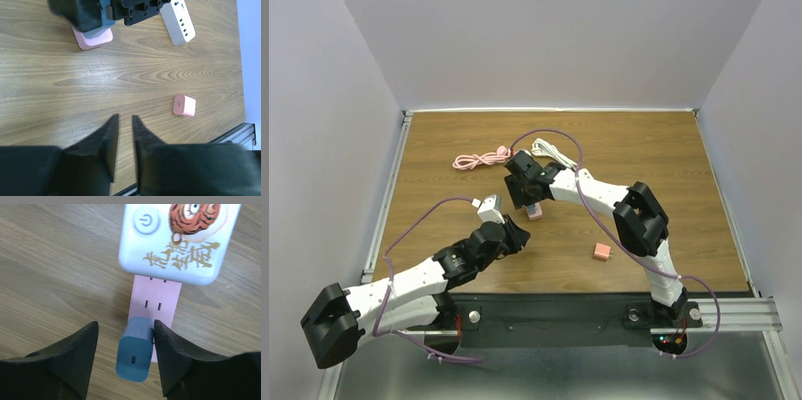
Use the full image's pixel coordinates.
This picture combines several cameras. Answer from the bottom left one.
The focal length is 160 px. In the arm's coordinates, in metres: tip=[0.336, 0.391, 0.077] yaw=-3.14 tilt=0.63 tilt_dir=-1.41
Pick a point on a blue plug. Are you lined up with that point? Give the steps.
Blue plug: pixel (134, 353)
Going straight down, the gripper lands at: (125, 324)
Gap right in the image ≈ 0.011 m
Gap up in the image ≈ -0.014 m
Image right, in the arm's axes = (cos(yaw), sin(yaw)) = (cos(-3.14), sin(-3.14)) = (-1.000, -0.002)
Image up, in the arm's axes = (-sin(yaw), cos(yaw)) = (0.002, -1.000)
Move = gap right · image right + gap up · image up = 0.011 · (-1.000, -0.002) + (-0.014) · (0.002, -1.000) = (-0.011, 0.014) m
New position = tip + move = (0.336, 0.391) + (-0.011, 0.014) = (0.325, 0.405) m
Length of the move = √((-0.011)² + 0.014²) = 0.018 m
Lined up (within 0.02 m)? 0.018 < 0.02, so yes
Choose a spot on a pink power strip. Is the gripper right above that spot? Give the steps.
Pink power strip: pixel (157, 300)
Going straight down, the gripper lands at: (125, 324)
Gap right in the image ≈ 0.028 m
Gap up in the image ≈ 0.020 m
Image right, in the arm's axes = (cos(yaw), sin(yaw)) = (cos(-3.14), sin(-3.14)) = (-1.000, -0.002)
Image up, in the arm's axes = (-sin(yaw), cos(yaw)) = (0.002, -1.000)
Move = gap right · image right + gap up · image up = 0.028 · (-1.000, -0.002) + 0.020 · (0.002, -1.000) = (-0.028, -0.020) m
New position = tip + move = (0.336, 0.391) + (-0.028, -0.020) = (0.308, 0.371) m
Length of the move = √((-0.028)² + (-0.020)²) = 0.034 m
Lined up (within 0.02 m)? 0.034 ≥ 0.02, so no
